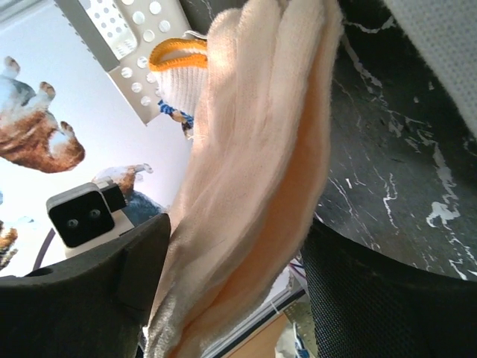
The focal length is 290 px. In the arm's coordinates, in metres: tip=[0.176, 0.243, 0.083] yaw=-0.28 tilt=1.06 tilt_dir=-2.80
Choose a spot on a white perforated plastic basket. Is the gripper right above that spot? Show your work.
White perforated plastic basket: at (120, 30)
Spot straight below the gripper: (343, 145)
Offset right in the picture: about -0.170 m
Offset up in the picture: about -0.048 m (as if seen from straight overhead; perspective puts the point's pixel above the landing spot)
Picture right, in the arm's axes = (cos(yaw), sin(yaw)) = (cos(-0.28), sin(-0.28)) = (0.961, -0.276)
Picture up, in the arm's axes = (-sin(yaw), cos(yaw)) = (0.276, 0.961)
Move = offset right * picture right + offset up * picture up = -0.170 * (0.961, -0.276) + (-0.048) * (0.276, 0.961) = (-0.177, 0.001) m
Goal = tip + move = (0.176, 0.243) + (-0.177, 0.001) = (-0.001, 0.244) m
Length of the move = sqrt((-0.177)^2 + 0.001^2) = 0.177 m
Lined up (within 0.02 m)? 0.177 >= 0.02, so no
